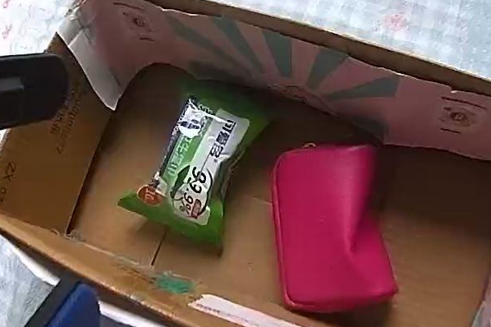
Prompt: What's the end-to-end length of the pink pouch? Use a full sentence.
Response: Physically, the pink pouch is about 0.099 m in length.

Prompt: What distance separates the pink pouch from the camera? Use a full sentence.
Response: Along the camera's viewing axis, the pink pouch is 0.290 m out.

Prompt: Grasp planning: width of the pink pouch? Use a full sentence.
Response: The pink pouch is approximately 0.062 m in width.

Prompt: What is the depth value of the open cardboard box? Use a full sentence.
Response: Looking through the camera, the open cardboard box is about 0.302 m away.

